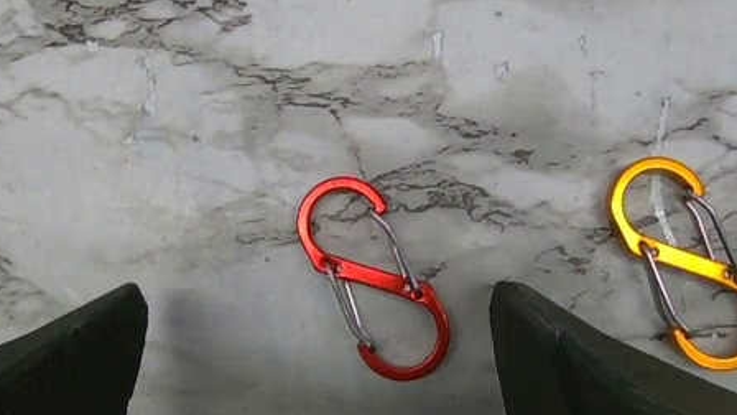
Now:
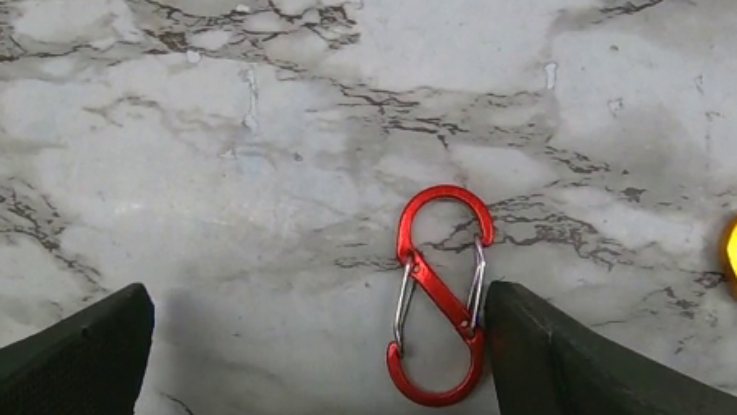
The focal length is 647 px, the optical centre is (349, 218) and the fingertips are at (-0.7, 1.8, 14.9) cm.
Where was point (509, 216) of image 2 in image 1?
[401, 184]
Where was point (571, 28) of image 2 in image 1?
out of view
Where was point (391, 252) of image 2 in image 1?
[290, 227]
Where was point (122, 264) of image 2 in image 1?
[33, 252]
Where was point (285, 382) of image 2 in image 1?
[194, 359]
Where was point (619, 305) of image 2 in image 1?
[513, 265]
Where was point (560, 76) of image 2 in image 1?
[446, 45]
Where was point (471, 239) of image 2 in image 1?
[365, 209]
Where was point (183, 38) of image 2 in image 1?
[81, 30]
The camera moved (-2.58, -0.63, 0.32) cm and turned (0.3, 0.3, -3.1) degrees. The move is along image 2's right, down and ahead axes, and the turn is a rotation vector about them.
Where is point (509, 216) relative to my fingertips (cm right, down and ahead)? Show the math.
Same point in image 1: (401, 184)
Lens distortion: small
With the camera's turn undone = (401, 184) rotated by (-0.3, -0.3, 3.1) degrees = (399, 190)
Parallax in x = 399 - 509 = -110 px
Pixels from centre = 399 - 349 = 50 px
Depth = (focal length * move right - pixels from centre * move ahead) / parallax = (647 * (-2.58) - 50 * 0.32) / (-110) = (-1669.26 - 16) / (-110) = -1685.26 / (-110) = 15.3 cm
Right of the camera = (x - centre x) * depth / focal length = (509 - 349) * 15.3 / 647 = 3.8 cm
Down from the camera = (y - centre y) * depth / focal length = (216 - 218) * 15.3 / 647 = 0.0 cm
Offset = (right, down, depth) - fingertips = (3.8, 0.0, 15.3) - (-0.7, 1.8, 14.9) = (4.5, -1.8, 0.4) cm
Between the fingers? no
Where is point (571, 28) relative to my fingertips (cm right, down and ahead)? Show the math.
Same point in image 1: out of view, so can't triangulate
Depth by eye ~ 15.8 cm
Right of the camera = (x - centre x) * depth / focal length = (571 - 349) * 15.8 / 647 = 5.4 cm
Down from the camera = (y - centre y) * depth / focal length = (28 - 218) * 15.8 / 647 = -4.6 cm
Offset = (right, down, depth) - fingertips = (5.4, -4.6, 15.8) - (-0.7, 1.8, 14.9) = (6.1, -6.4, 0.9) cm
Between the fingers? no
